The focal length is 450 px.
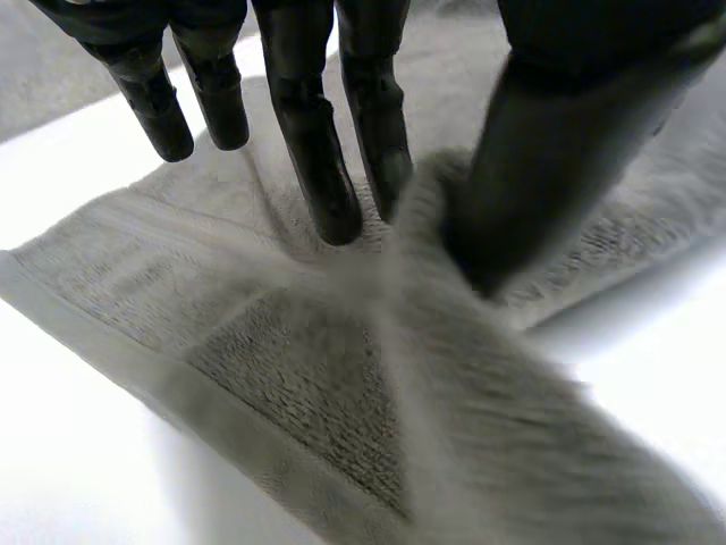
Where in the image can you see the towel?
(307, 387)

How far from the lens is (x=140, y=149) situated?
1.574 feet

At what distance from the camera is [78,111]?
1.964 ft

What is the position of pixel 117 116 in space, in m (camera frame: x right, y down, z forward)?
(-0.314, -0.204, 0.562)

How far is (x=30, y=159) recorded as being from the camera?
0.511 metres

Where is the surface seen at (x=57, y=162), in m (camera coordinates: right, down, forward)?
(-0.341, -0.126, 0.490)

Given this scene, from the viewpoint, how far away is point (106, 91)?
618 mm

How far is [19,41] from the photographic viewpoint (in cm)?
54.1

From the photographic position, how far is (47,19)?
55.0 cm

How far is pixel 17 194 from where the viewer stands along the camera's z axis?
448 millimetres

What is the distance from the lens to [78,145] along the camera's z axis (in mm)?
514
